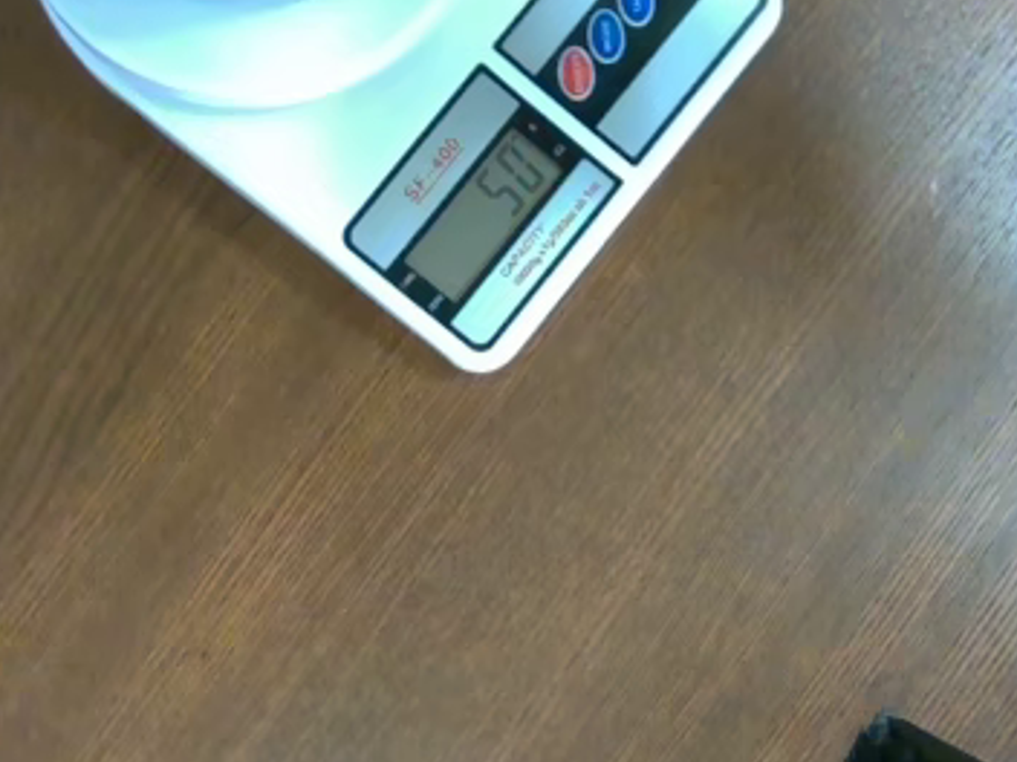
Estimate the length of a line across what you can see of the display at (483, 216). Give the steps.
True size ≈ 5.1 cm
Opposite edges: (431, 282), (538, 149)
Size in pixels = √((538 − 431)² + (282 − 149)²) = 171 px
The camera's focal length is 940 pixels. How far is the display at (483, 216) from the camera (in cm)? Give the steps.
Distance from the camera = focal length × true size ÷ size in pixels = 940 × 5.1 ÷ 171 = 28.0 cm
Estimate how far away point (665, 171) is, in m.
0.298
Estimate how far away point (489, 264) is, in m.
0.281
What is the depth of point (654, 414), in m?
0.295
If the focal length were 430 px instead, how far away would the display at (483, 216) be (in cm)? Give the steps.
Distance from the camera = focal length × true size ÷ size in pixels = 430 × 5.1 ÷ 171 = 12.8 cm
